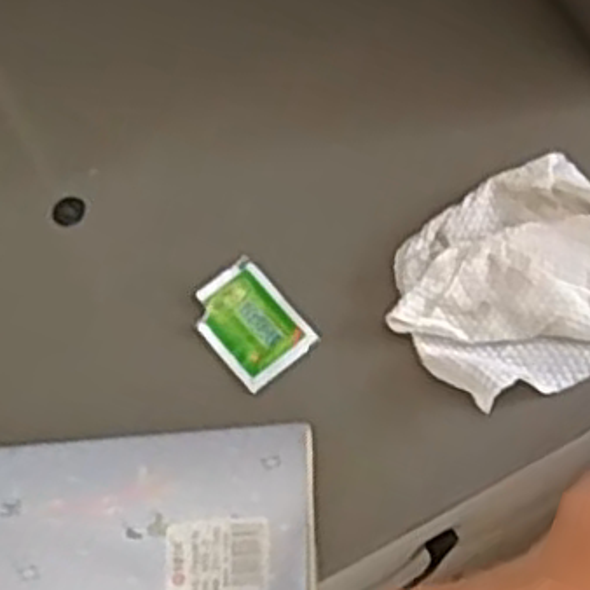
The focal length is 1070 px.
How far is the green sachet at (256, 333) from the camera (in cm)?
50.0
